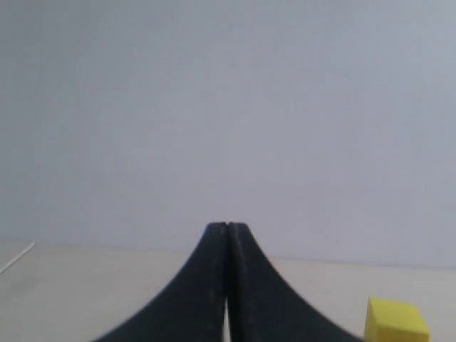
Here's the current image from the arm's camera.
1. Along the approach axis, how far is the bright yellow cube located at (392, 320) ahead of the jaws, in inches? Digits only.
9.4
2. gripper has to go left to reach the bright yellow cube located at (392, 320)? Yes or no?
No.
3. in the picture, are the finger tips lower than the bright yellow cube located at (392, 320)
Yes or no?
No.
